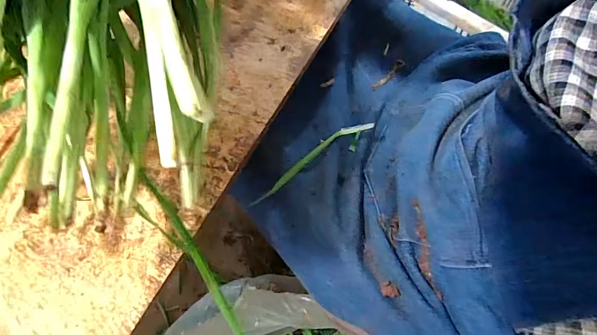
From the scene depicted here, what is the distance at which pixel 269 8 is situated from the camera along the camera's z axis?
0.427m

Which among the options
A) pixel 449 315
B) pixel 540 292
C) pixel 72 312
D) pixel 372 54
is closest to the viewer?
pixel 540 292

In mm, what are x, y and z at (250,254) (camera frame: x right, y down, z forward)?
(-102, 186, 799)

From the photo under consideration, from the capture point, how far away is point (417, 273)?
349 millimetres

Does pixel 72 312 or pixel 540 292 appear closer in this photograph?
pixel 540 292

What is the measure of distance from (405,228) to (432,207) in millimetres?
43

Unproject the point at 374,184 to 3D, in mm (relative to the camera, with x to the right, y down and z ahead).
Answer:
(82, 19, 405)

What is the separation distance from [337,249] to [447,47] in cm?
30.3

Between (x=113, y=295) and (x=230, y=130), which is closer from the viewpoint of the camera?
(x=113, y=295)

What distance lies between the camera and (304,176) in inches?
14.91

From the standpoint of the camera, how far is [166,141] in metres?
0.150

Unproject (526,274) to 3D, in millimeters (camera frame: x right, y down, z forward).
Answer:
(133, 63, 219)

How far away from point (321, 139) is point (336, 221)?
0.319 feet

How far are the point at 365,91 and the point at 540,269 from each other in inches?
13.01

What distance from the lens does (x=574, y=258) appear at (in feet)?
0.630

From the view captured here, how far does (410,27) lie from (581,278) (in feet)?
1.277

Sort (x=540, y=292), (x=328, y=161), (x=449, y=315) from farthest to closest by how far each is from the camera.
(x=328, y=161) → (x=449, y=315) → (x=540, y=292)

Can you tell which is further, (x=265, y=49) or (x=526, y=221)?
(x=265, y=49)

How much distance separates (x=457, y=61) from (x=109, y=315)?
0.438 meters

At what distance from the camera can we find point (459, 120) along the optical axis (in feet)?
1.217

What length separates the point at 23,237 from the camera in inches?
12.29

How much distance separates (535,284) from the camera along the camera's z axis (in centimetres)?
21.5

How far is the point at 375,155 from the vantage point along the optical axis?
1.422 feet
